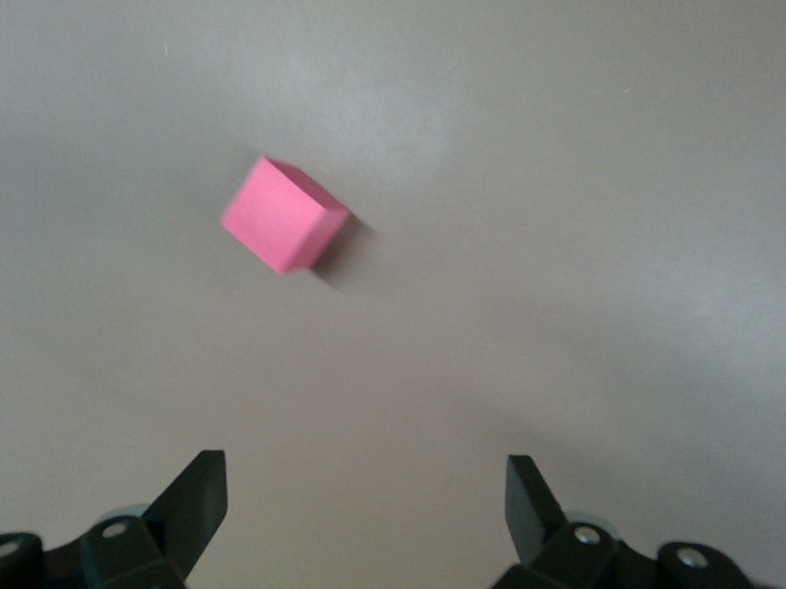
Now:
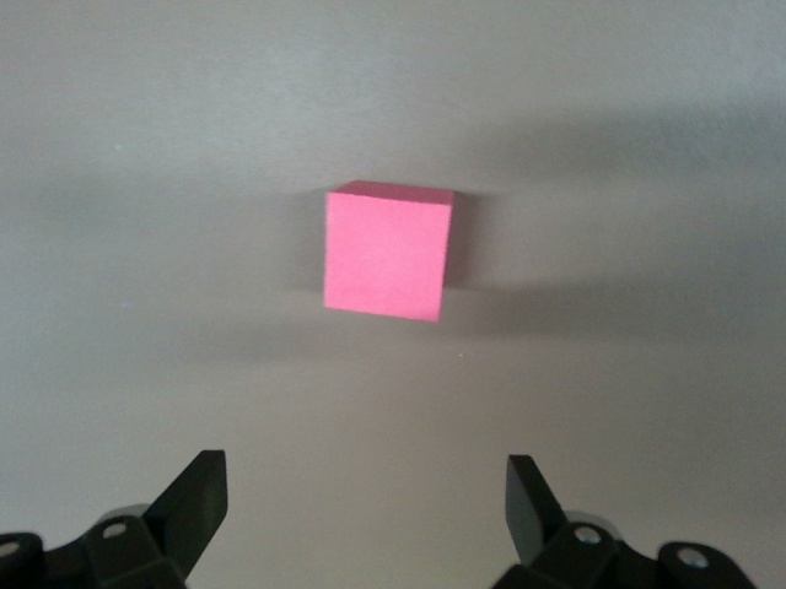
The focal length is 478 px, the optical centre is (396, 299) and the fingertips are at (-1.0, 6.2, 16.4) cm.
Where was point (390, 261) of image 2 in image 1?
[273, 220]
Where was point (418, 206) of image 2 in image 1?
[310, 200]
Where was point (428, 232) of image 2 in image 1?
[303, 217]
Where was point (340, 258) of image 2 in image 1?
[246, 199]
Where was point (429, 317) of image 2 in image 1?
[278, 269]
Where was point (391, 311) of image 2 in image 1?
[259, 253]
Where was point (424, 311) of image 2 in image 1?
[276, 264]
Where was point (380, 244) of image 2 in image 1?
[273, 206]
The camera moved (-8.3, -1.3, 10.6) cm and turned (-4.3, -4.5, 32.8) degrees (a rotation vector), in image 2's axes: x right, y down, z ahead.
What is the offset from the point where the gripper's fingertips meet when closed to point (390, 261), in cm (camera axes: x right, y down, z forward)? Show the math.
Same point in image 1: (273, 220)
Lens distortion: small
Without the rotation = (273, 220) rotated by (4.3, 4.5, -32.8) degrees = (277, 255)
Disparity in x = 277 − 390 = -113 px
Pixels from centre = 277 − 396 = -119 px
Depth = (focal length × move right − pixels from centre × move ahead) ÷ disparity = (478 × (-8.3) − (-119) × 10.6) ÷ (-113) = (-3967.4 − (-1261.4)) ÷ (-113) = -2706 ÷ (-113) = 23.9 cm
Right of the camera = (x − centre x) × depth ÷ focal length = (390 − 396) × 23.9 ÷ 478 = -0.3 cm
Down from the camera = (y − centre y) × depth ÷ focal length = (261 − 299) × 23.9 ÷ 478 = -1.9 cm
Offset = (right, down, depth) − fingertips = (-0.3, -1.9, 23.9) − (-1.0, 6.2, 16.4) = (0.7, -8.1, 7.5) cm
Would the fingertips close on that exact spot? no
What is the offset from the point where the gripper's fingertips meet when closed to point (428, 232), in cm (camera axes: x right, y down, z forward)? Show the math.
Same point in image 1: (303, 217)
Lens distortion: small
Without the rotation = (303, 217) rotated by (4.3, 4.5, -32.8) degrees = (299, 236)
Disparity in x = 299 − 428 = -129 px
Pixels from centre = 299 − 396 = -97 px
Depth = (focal length × move right − pixels from centre × move ahead) ÷ disparity = (478 × (-8.3) − (-97) × 10.6) ÷ (-129) = (-3967.4 − (-1028.2)) ÷ (-129) = -2939.2 ÷ (-129) = 22.8 cm
Right of the camera = (x − centre x) × depth ÷ focal length = (428 − 396) × 22.8 ÷ 478 = 1.5 cm
Down from the camera = (y − centre y) × depth ÷ focal length = (232 − 299) × 22.8 ÷ 478 = -3.2 cm
Offset = (right, down, depth) − fingertips = (1.5, -3.2, 22.8) − (-1.0, 6.2, 16.4) = (2.5, -9.4, 6.4) cm
Would the fingertips close on that exact spot? no
